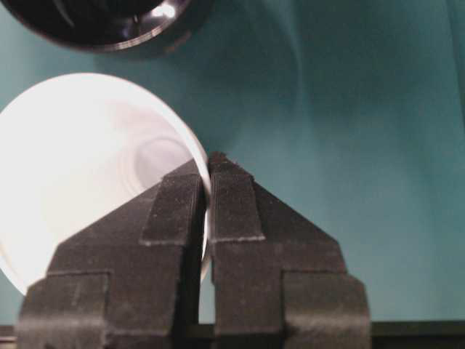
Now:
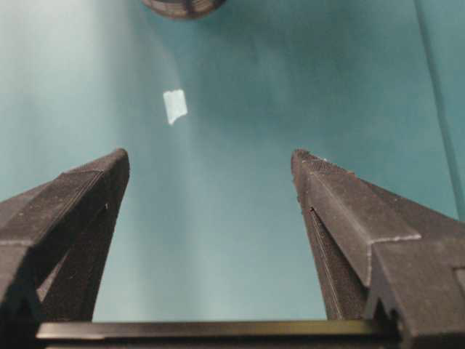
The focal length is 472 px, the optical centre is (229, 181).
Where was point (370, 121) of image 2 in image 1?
[386, 184]
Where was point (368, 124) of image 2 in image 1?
[383, 189]
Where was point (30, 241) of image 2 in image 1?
on the gripper
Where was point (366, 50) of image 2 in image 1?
[384, 95]
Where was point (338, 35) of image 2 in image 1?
[349, 77]
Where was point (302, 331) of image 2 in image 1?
on the gripper
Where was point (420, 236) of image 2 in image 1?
on the gripper
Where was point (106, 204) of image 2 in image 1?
on the gripper
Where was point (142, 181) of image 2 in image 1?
hidden
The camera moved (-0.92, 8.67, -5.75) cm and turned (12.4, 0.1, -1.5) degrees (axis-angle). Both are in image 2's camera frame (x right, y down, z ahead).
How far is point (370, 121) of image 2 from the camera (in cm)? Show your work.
Same point in image 1: (386, 184)
Lens distortion: small
Corrected for the turn = (386, 184) rotated by (-12.4, -0.1, 1.5) degrees = (388, 292)
Parallax in y = 292 - 121 = 171 px
Pixels from centre = 292 - 181 = 111 px
Depth = (focal length * move down - pixels from centre * move ahead) / parallax = (472 * 8.67 - 111 * (-5.75)) / 171 = (4092.24 - (-638.25)) / 171 = 4730.49 / 171 = 27.7 cm
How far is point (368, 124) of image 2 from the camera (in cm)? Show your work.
Same point in image 1: (383, 189)
Lens distortion: small
Corrected for the turn = (383, 189) rotated by (-12.4, -0.1, 1.5) degrees = (385, 297)
Parallax in y = 297 - 124 = 173 px
Pixels from centre = 297 - 181 = 116 px
Depth = (focal length * move down - pixels from centre * move ahead) / parallax = (472 * 8.67 - 116 * (-5.75)) / 173 = (4092.24 - (-667)) / 173 = 4759.24 / 173 = 27.5 cm
